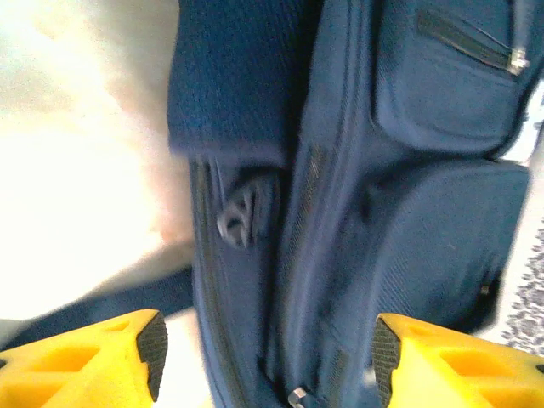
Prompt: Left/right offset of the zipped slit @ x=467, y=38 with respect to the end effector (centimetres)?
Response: Right 9 cm

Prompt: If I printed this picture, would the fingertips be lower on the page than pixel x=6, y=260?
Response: Yes

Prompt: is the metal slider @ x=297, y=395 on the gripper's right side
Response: Yes

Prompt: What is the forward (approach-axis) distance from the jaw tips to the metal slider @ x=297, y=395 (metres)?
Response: 0.04 m

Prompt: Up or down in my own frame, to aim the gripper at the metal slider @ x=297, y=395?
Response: Down

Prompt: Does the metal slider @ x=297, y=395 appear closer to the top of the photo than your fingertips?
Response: No

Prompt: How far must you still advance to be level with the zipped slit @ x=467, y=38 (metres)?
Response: 0.10 m

